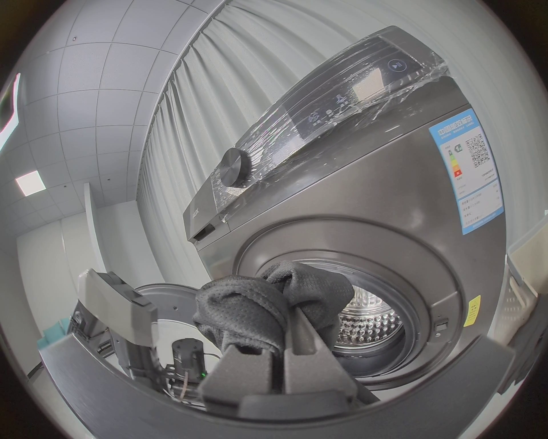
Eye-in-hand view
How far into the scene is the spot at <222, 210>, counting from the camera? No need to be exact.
259 mm.
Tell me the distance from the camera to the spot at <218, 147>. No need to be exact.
948 mm.
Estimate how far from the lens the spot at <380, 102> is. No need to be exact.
96 mm.
